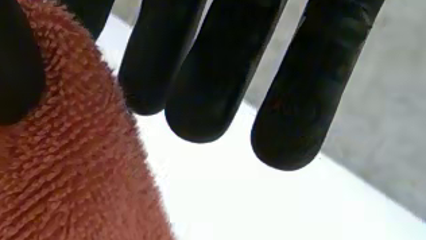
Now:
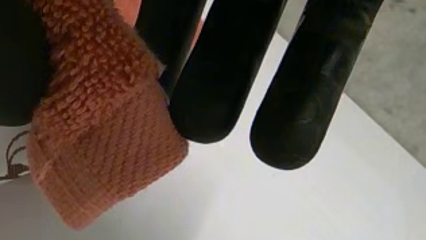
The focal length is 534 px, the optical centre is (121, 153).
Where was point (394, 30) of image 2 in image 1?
out of view
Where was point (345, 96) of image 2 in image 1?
out of view
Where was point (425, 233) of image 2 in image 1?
out of view
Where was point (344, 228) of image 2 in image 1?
out of view
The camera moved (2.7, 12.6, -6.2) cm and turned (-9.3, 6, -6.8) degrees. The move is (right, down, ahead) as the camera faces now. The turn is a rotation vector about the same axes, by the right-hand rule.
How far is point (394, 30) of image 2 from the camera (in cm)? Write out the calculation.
Same point in image 1: out of view, so can't triangulate
Depth by eye ≈ 57.5 cm
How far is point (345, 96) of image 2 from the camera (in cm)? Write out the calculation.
Same point in image 1: out of view, so can't triangulate
Depth by eye ≈ 61.1 cm
